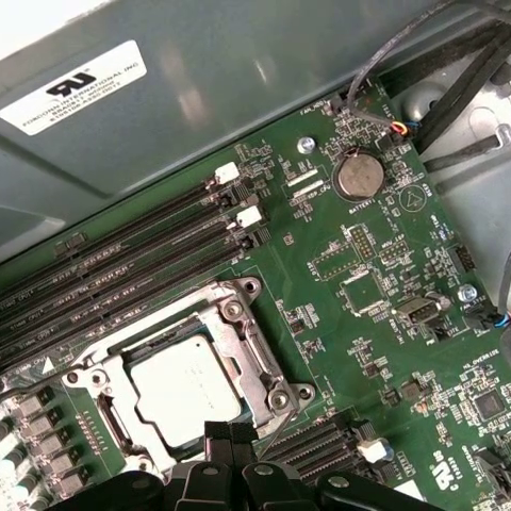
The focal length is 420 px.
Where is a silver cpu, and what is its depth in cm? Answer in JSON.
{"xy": [181, 390], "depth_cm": 18.9}
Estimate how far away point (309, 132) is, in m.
0.192
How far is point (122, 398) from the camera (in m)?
0.190
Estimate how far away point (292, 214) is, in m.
0.193
